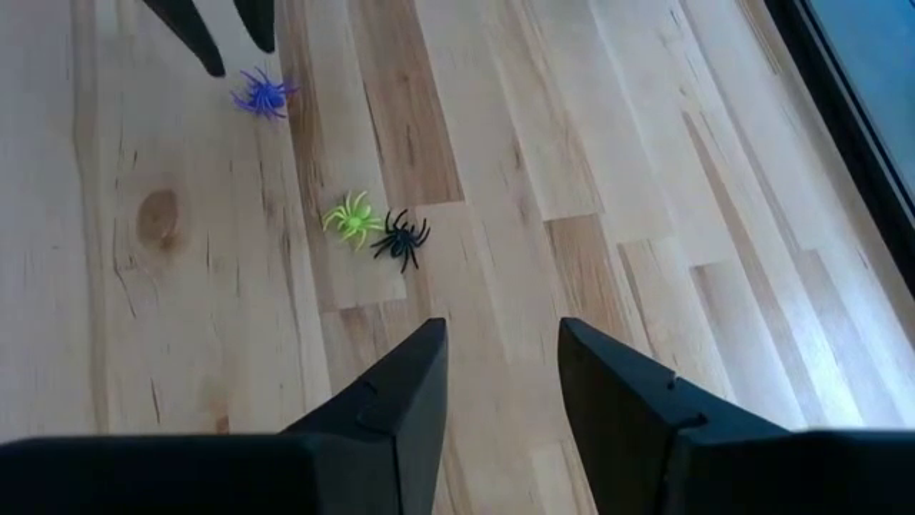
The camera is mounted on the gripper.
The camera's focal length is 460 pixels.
**Trimming the image from the top edge downward, which of the tiny black plastic spider @ column 405, row 241 or the purple spider @ column 268, row 93 stays visible longer?**
The tiny black plastic spider.

**Would the purple spider @ column 268, row 93 survive a crop that discards the right half of the image?**
Yes.

**If the gripper was sweeping rightward in the camera view to line up with the yellow-green plastic spider @ column 353, row 215 and stopped now, which describes its error, stopped short or overshot?**
Overshot.

